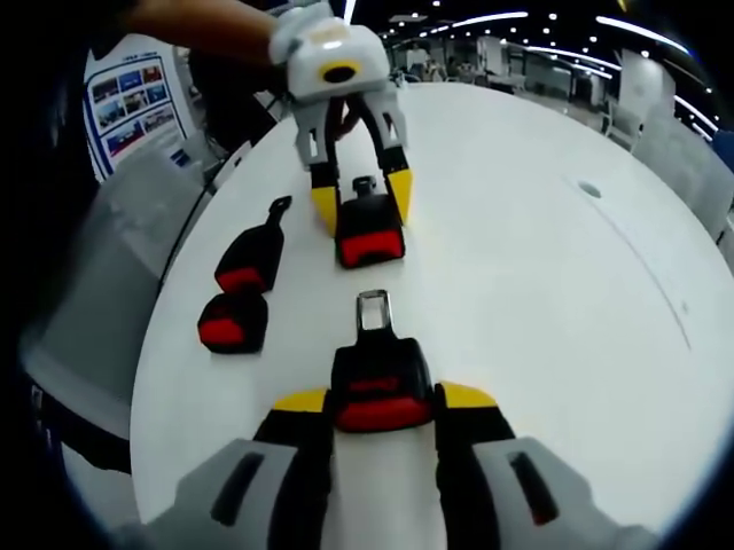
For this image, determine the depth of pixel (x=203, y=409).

Roughly 12.7 cm from the viewpoint.

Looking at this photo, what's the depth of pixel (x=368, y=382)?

It's 10.7 cm away.

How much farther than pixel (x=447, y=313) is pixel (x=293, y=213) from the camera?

10.7 cm.

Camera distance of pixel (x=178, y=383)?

14.1 cm or so.

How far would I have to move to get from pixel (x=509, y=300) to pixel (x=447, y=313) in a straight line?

Just about 4.7 cm.

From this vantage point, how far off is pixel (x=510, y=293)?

15.6 cm from the camera.

